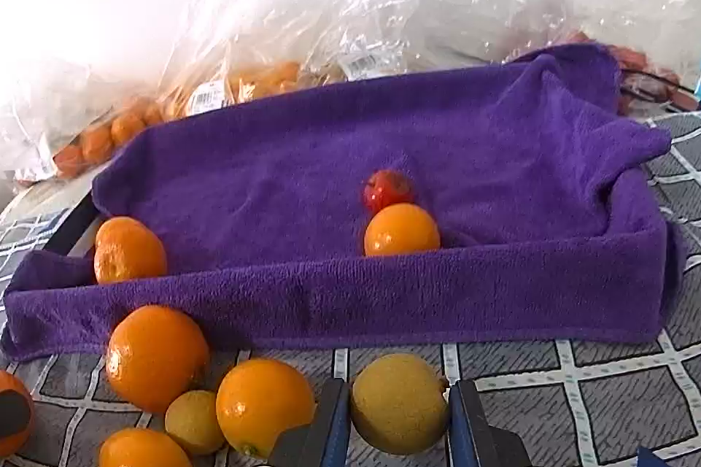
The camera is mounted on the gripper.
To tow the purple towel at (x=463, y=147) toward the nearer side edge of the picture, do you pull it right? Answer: Yes
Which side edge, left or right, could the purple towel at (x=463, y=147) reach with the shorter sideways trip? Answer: Right
